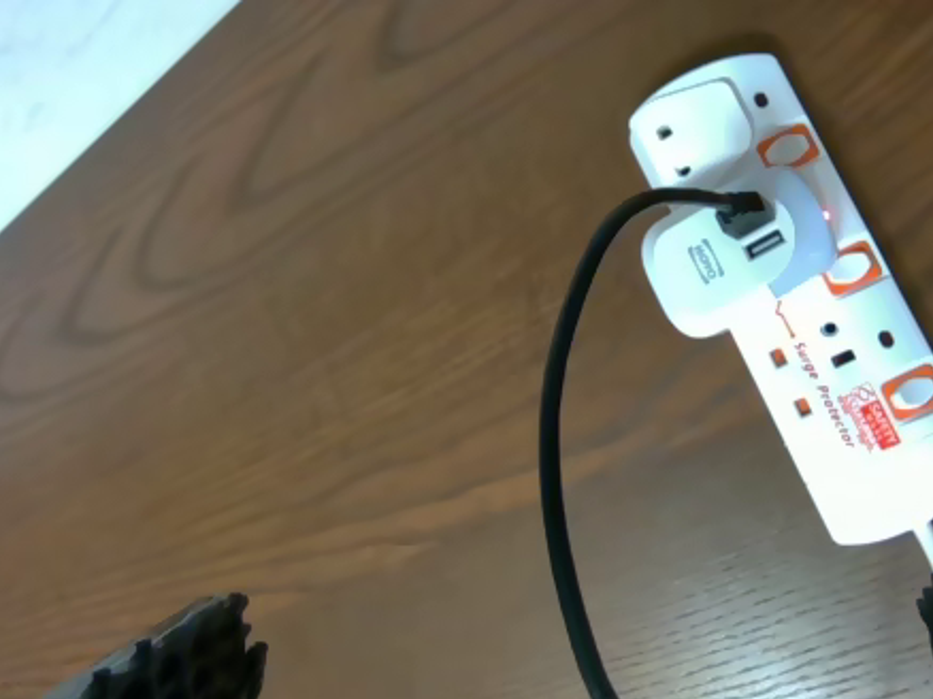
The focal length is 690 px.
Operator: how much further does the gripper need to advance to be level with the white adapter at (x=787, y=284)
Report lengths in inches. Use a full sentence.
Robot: Projected onto the approach axis, the distance from the fingertips to the white adapter at (x=787, y=284) comes to 6.8 inches.
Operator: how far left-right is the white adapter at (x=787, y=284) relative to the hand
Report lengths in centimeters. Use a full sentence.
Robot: The lateral shift required before the jaws line up with the white adapter at (x=787, y=284) is 8.0 centimeters right.
